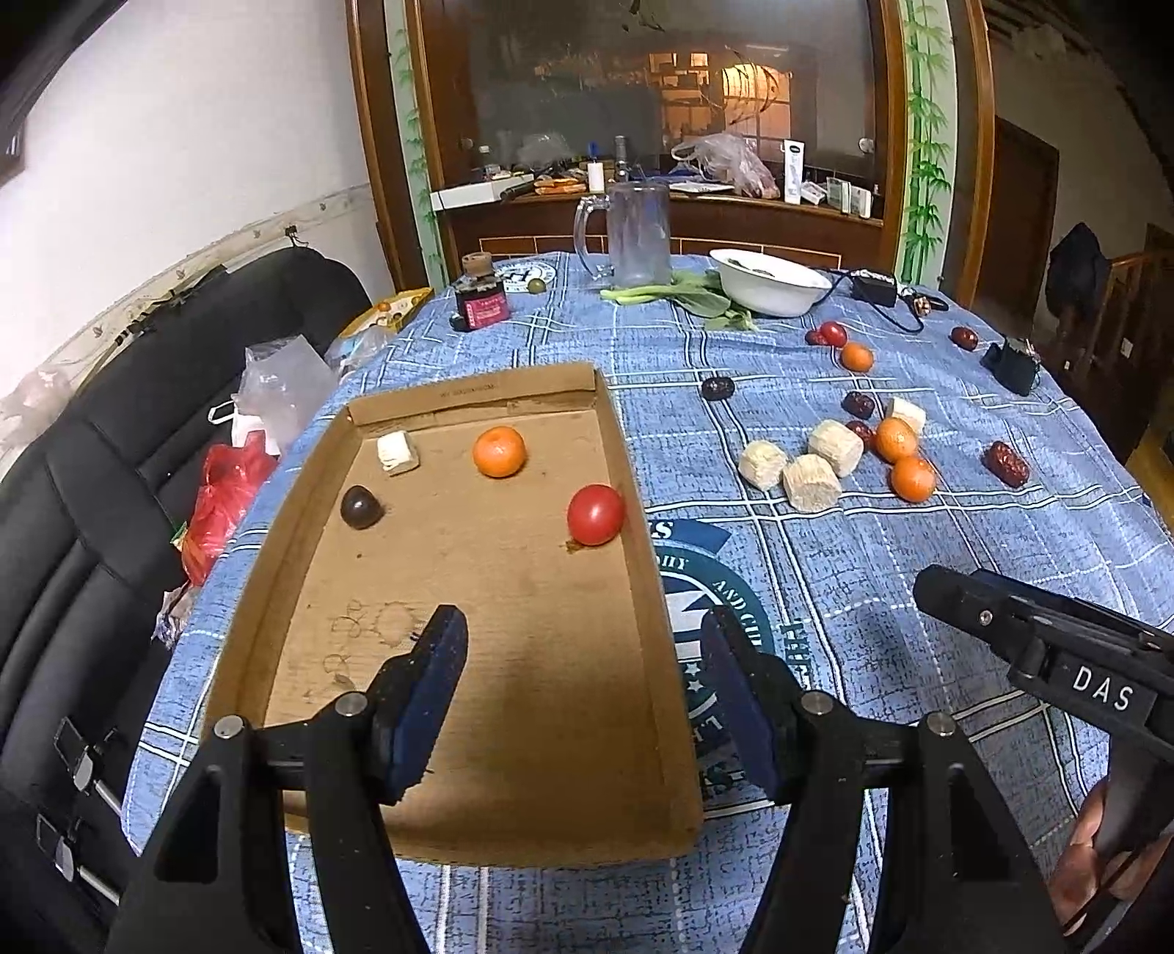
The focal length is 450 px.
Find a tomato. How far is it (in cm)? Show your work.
Location: (594, 515)
Opposite edges: (596, 483), (596, 547)
Apparent span = 547 − 483 = 64 px
True span ≈ 3.3 cm
Depth = focal length × true span / apparent span = 450 × 3.3 / 64 = 23.2 cm
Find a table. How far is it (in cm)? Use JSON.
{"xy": [880, 587], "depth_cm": 20.5}
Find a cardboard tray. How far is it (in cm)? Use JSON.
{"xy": [646, 587], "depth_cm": 19.5}
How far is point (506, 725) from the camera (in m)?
0.17
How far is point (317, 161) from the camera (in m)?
1.03
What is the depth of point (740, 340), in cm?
39.2
